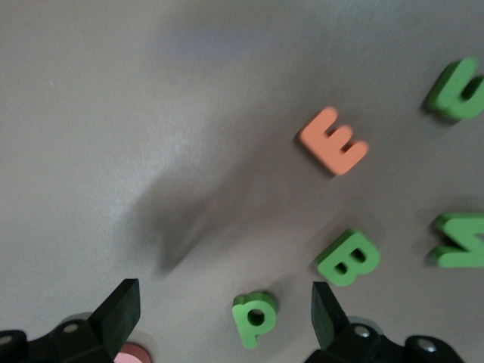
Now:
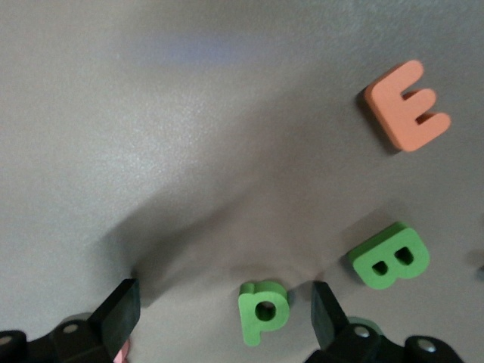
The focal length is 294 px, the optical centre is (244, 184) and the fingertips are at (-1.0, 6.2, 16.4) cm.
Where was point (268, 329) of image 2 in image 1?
[261, 332]
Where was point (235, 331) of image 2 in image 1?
[234, 335]
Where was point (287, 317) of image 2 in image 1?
[275, 320]
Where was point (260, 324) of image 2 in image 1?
[254, 328]
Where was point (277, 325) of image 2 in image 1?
[267, 328]
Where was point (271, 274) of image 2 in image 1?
[256, 285]
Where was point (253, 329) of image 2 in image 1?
[249, 334]
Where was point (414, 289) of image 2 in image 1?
[374, 281]
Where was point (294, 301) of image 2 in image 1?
[279, 306]
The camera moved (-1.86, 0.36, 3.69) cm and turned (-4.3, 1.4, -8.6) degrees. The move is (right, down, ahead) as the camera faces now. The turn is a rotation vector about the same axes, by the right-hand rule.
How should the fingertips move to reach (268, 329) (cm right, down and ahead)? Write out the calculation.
Match in image 1: (261, 332)
Lens distortion: small
Without the rotation = (261, 332) rotated by (4.3, -1.4, 8.6) degrees = (233, 306)
Parallax in x = 233 - 268 = -35 px
Pixels from centre = 233 - 244 = -11 px
Depth = (focal length * move right - pixels from centre * move ahead) / parallax = (294 * (-1.86) - (-11) * 3.69) / (-35) = (-546.84 - (-40.59)) / (-35) = -506.25 / (-35) = 14.5 cm
Right of the camera = (x - centre x) * depth / focal length = (268 - 244) * 14.5 / 294 = 1.2 cm
Down from the camera = (y - centre y) * depth / focal length = (329 - 184) * 14.5 / 294 = 7.2 cm
From the fingertips = (right, down, depth) - fingertips = (1.2, 7.2, 14.5) - (-1.0, 6.2, 16.4) = (2.2, 1.0, -1.9) cm
If I closed now, would that point be between the fingertips? maybe
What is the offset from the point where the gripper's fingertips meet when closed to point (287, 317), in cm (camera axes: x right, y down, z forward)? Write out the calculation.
Match in image 1: (275, 320)
Lens distortion: small
Without the rotation = (275, 320) rotated by (4.3, -1.4, 8.6) degrees = (249, 296)
Parallax in x = 249 - 287 = -38 px
Pixels from centre = 249 - 244 = 5 px
Depth = (focal length * move right - pixels from centre * move ahead) / parallax = (294 * (-1.86) - 5 * 3.69) / (-38) = (-546.84 - 18.45) / (-38) = -565.29 / (-38) = 14.9 cm
Right of the camera = (x - centre x) * depth / focal length = (287 - 244) * 14.9 / 294 = 2.2 cm
Down from the camera = (y - centre y) * depth / focal length = (317 - 184) * 14.9 / 294 = 6.7 cm
From the fingertips = (right, down, depth) - fingertips = (2.2, 6.7, 14.9) - (-1.0, 6.2, 16.4) = (3.2, 0.5, -1.5) cm
If I closed now, would that point be between the fingertips? maybe
